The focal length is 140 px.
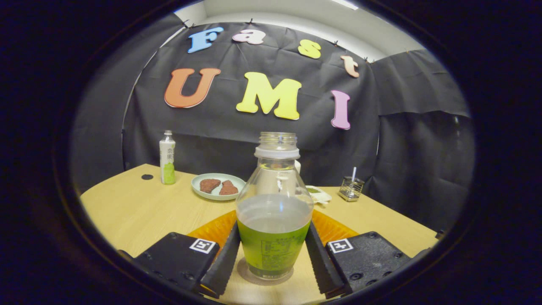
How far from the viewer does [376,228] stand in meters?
0.257

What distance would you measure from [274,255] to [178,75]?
941 millimetres

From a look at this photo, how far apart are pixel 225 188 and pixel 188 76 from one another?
0.726 m

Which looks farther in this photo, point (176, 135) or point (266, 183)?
point (176, 135)

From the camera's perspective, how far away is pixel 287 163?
0.098 m

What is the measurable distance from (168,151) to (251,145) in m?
0.385

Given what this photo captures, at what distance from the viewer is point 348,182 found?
0.523 meters

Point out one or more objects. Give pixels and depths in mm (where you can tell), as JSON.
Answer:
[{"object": "plate", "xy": [218, 186], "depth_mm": 473}, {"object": "small glass holder", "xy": [350, 188]}, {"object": "worktop", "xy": [139, 212]}, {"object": "open bottle", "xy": [274, 212], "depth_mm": 87}, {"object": "orange coaster", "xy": [335, 229]}]

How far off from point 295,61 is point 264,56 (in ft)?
0.671

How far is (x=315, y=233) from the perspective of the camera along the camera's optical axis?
91mm

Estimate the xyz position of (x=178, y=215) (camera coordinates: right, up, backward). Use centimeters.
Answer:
(-23.2, -16.6, -23.1)

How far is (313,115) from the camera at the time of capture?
2.359 ft

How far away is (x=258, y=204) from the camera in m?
0.090

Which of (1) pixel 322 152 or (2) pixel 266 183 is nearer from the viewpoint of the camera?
(2) pixel 266 183

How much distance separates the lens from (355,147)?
0.809 metres

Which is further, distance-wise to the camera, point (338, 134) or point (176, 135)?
point (338, 134)

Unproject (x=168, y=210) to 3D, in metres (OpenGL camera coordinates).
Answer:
(-0.270, -0.160, -0.237)

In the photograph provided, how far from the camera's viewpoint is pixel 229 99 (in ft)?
1.998
